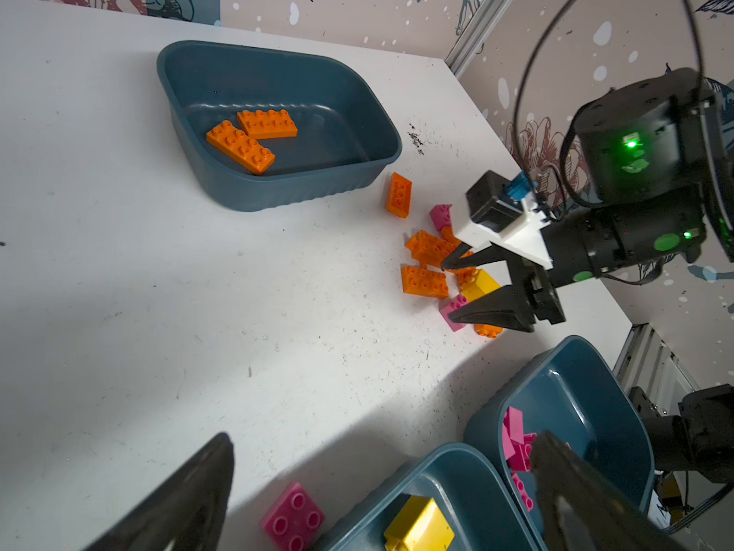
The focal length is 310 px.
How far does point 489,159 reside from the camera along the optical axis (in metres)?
0.628

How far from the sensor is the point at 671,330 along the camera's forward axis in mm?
610

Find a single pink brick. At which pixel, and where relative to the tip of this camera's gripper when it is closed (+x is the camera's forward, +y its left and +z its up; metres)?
[293,517], offset (0.128, 0.055, -0.109)

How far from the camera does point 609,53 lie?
54.7cm

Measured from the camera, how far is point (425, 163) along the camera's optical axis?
517 mm

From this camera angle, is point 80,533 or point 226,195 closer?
point 80,533

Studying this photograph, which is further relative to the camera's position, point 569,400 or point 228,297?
point 569,400

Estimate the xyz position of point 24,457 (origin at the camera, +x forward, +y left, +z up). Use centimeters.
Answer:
(19.6, 20.2, -10.1)

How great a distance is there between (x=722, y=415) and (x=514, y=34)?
72.8 centimetres

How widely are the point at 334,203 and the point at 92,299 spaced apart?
241 mm

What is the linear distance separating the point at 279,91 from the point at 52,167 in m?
0.237

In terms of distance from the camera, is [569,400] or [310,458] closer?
[310,458]

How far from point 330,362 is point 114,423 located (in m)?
0.159

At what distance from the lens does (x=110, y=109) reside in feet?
1.015

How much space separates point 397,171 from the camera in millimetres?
471

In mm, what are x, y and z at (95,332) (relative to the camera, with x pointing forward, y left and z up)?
(235, 195, -38)

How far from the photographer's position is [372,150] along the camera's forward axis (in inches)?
16.84

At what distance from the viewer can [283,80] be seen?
38.6 centimetres
